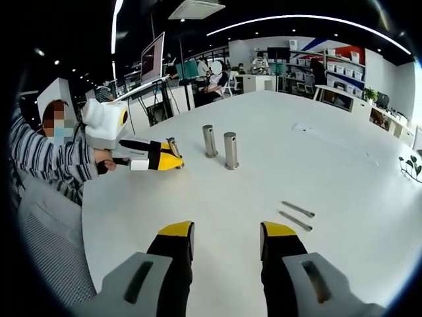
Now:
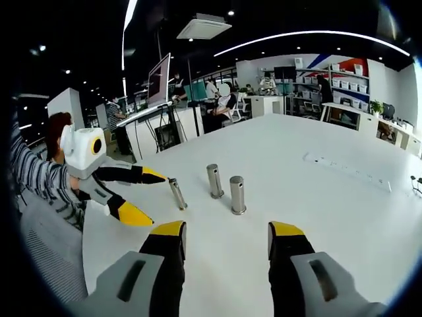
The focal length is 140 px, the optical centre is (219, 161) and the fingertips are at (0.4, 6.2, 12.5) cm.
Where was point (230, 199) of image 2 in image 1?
[224, 157]
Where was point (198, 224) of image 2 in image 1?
[193, 183]
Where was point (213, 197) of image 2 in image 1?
[208, 157]
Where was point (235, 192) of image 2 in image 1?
[228, 147]
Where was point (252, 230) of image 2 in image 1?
[245, 185]
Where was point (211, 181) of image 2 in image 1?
[207, 141]
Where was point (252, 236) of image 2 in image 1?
[246, 191]
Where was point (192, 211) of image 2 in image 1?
[189, 169]
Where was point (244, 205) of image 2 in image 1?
[237, 161]
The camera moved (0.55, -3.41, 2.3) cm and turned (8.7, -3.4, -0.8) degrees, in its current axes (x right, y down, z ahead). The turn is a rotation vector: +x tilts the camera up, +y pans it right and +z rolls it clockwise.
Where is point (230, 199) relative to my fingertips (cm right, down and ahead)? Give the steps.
In image 1: (224, 157)
Lens distortion: small
With the camera's turn undone = (224, 157) rotated by (-8.7, 3.4, 0.8) degrees = (232, 179)
Shift in y = 179 - 199 = -20 px
Pixels from centre = 179 - 161 = 18 px
Depth = (focal length * move down - pixels from centre * move ahead) / shift = (140 * (-3.41) - 18 * 2.3) / (-20) = (-477.4 - 41.4) / (-20) = -518.8 / (-20) = 25.9 cm
Right of the camera = (x - centre x) * depth / focal length = (230 - 219) * 25.9 / 140 = 2.0 cm
Down from the camera = (y - centre y) * depth / focal length = (199 - 161) * 25.9 / 140 = 7.0 cm
From the fingertips = (right, down, depth) - fingertips = (2.0, 7.0, 25.9) - (0.4, 6.2, 12.5) = (1.6, 0.8, 13.4) cm
Between the fingers? no
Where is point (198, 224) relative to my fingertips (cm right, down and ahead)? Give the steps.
In image 1: (193, 183)
Lens distortion: too large to triangulate
Estimated depth ~ 20.7 cm
Right of the camera ~ -3.4 cm
Down from the camera ~ 10.0 cm
From the fingertips = (right, down, depth) - fingertips = (-3.4, 10.0, 20.7) - (0.4, 6.2, 12.5) = (-3.8, 3.8, 8.2) cm
Between the fingers? no
